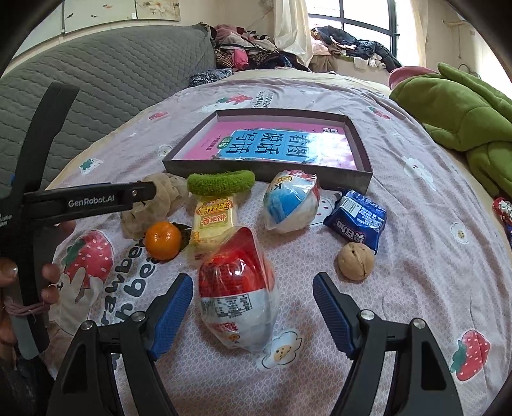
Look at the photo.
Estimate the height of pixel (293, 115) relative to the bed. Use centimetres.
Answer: 1.6
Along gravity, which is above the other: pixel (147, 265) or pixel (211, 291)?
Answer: pixel (211, 291)
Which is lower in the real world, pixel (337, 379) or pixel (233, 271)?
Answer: pixel (337, 379)
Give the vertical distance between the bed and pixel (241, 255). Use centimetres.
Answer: 5.6
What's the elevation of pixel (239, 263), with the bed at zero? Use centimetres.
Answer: 5.6
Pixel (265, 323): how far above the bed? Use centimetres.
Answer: 3.7
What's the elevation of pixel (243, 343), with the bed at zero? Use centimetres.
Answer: 3.0
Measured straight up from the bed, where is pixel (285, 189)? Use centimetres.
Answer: 4.5
